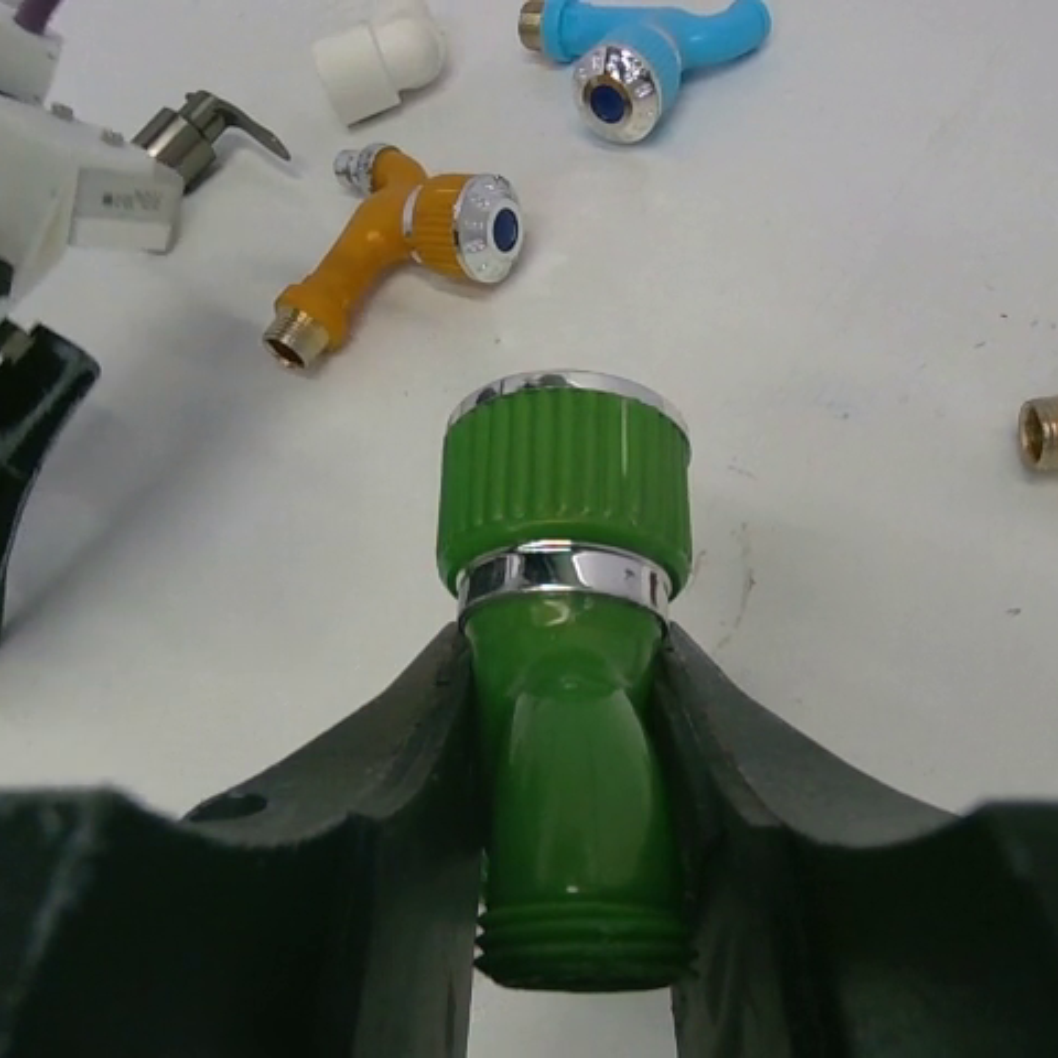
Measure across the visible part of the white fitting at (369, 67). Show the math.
Actual span ≈ 5.9 cm
Opposite edges: (327, 87), (443, 34)
Span in the image = √((443 - 327)² + (87 - 34)²) = 128 px
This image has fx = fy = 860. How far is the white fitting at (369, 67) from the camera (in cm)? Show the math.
Depth = focal length × actual span / span in the image = 860 × 5.9 / 128 = 39.6 cm
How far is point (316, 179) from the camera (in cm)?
38.8
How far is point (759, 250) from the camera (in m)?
0.308
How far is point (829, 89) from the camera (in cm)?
34.5
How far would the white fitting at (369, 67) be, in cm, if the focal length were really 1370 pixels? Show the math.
Depth = focal length × actual span / span in the image = 1370 × 5.9 / 128 = 63.1 cm
